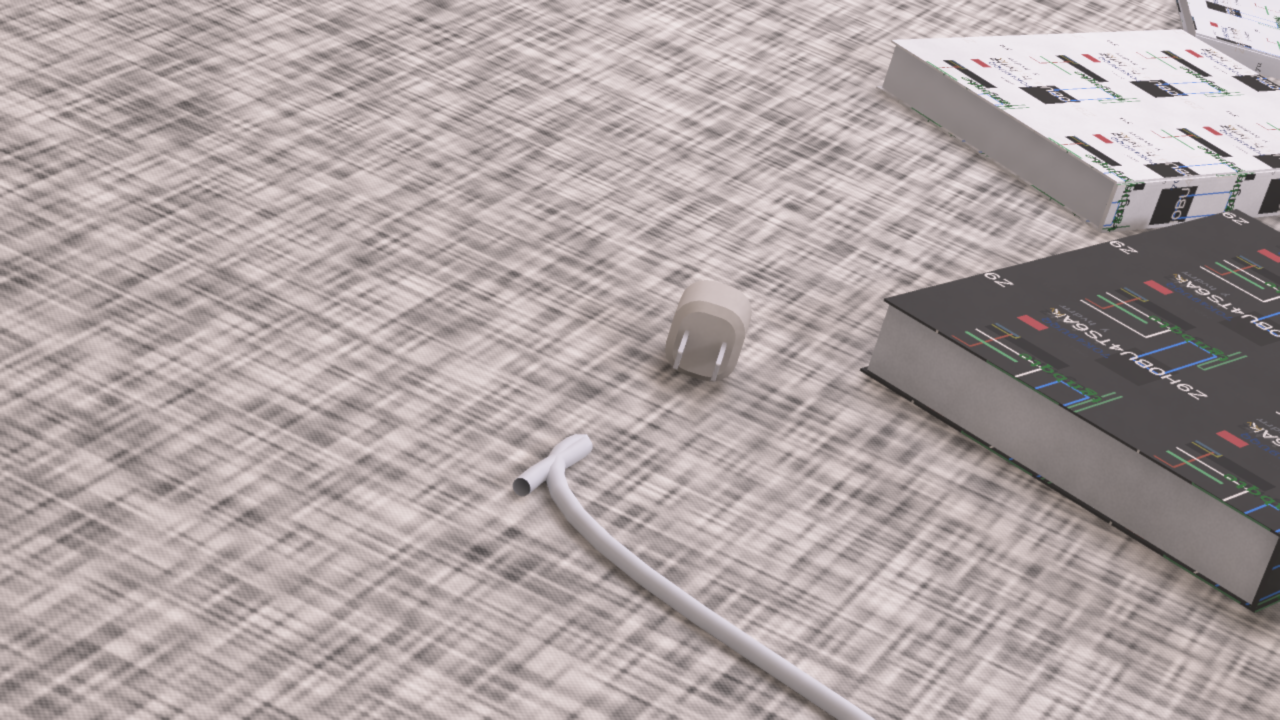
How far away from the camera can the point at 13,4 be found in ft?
3.860

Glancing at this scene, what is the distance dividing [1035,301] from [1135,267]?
7.2 cm

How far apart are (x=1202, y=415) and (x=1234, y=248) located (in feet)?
0.556

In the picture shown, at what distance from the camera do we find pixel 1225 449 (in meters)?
1.044

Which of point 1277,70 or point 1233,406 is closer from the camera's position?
point 1233,406

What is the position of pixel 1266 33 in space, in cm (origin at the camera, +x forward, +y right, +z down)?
(155.5, 30.3, -15.8)

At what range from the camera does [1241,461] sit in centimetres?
103.9

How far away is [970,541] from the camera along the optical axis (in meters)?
0.998

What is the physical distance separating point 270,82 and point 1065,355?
0.312 m

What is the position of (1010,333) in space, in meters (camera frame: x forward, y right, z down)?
(1.082, 0.125, -0.009)

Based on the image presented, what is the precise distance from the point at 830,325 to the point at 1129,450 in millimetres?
133

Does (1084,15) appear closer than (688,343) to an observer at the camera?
No

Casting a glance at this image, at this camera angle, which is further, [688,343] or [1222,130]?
[1222,130]

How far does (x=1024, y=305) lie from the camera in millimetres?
1108

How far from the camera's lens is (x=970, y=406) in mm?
1066

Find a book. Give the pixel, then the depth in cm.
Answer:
(1104,120), 133.0 cm

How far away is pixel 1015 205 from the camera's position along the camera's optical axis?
127.7 centimetres

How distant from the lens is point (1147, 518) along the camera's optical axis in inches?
40.52
